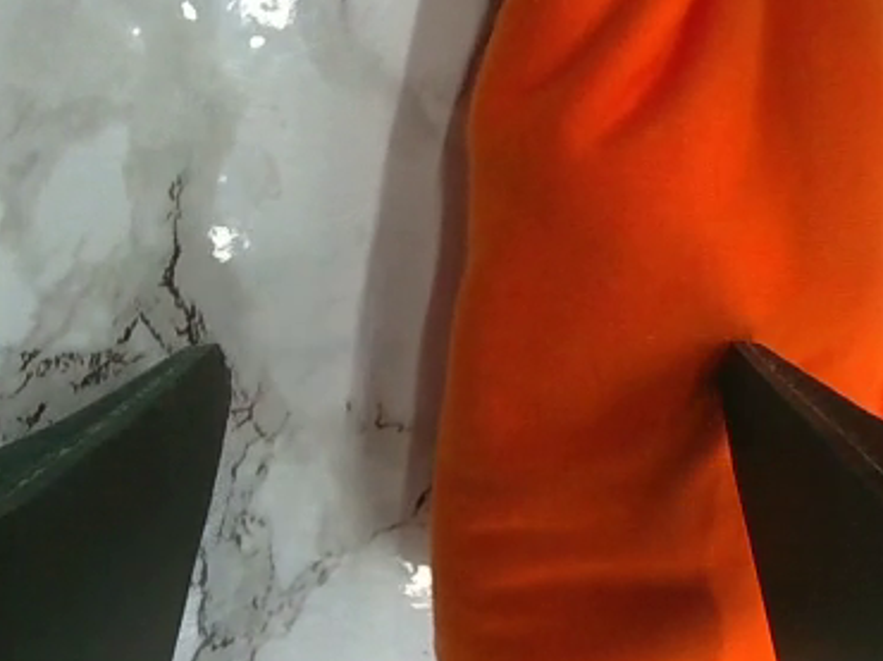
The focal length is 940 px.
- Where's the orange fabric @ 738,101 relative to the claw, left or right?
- Right
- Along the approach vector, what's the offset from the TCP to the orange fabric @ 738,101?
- 1.2 inches
